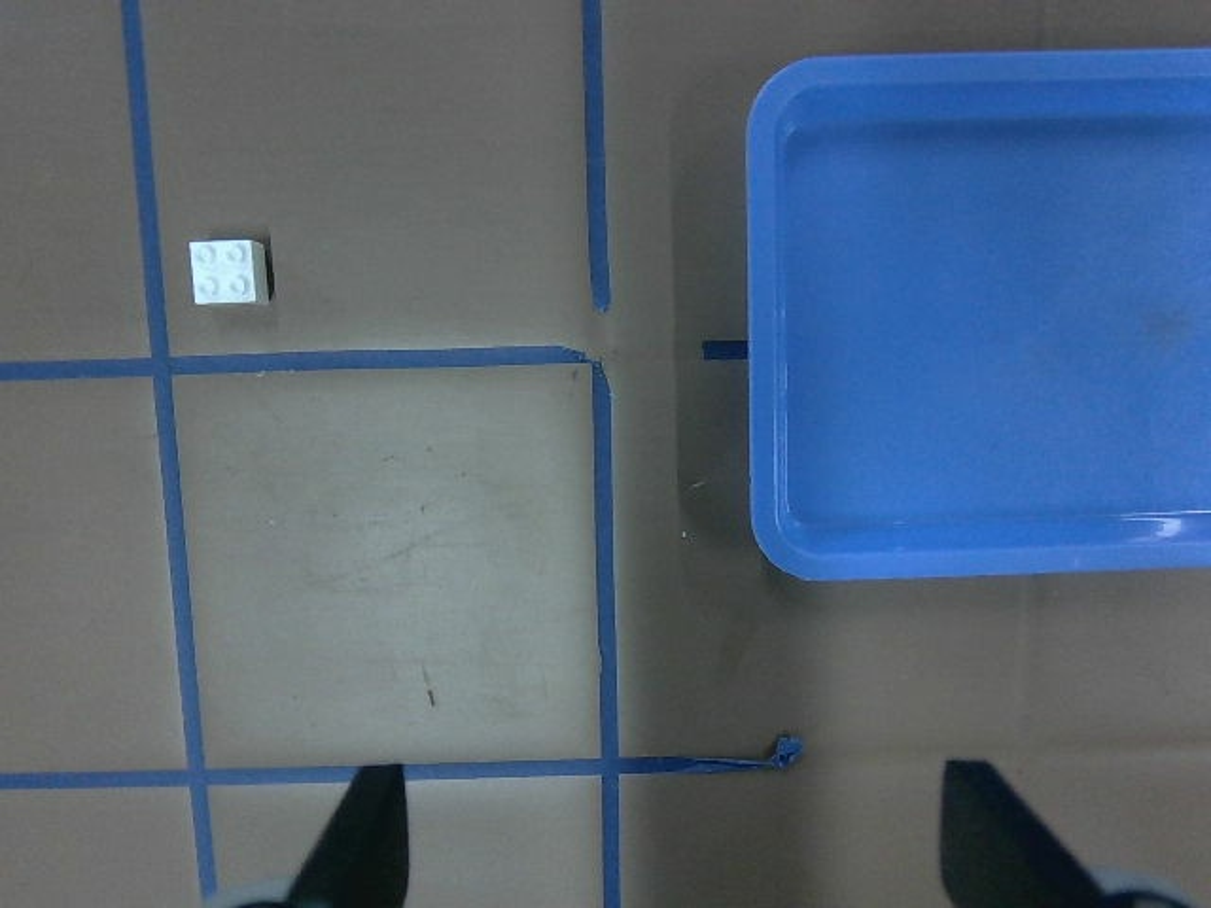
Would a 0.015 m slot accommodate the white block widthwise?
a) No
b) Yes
a)
